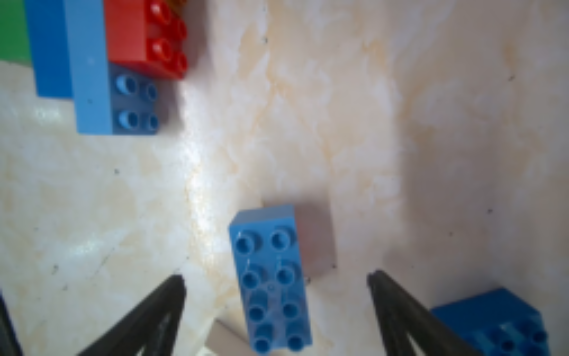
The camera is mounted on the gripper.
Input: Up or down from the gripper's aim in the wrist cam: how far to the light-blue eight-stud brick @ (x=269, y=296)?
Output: 5 millimetres down.
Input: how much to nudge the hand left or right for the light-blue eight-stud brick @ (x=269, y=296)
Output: 5 millimetres to the left.
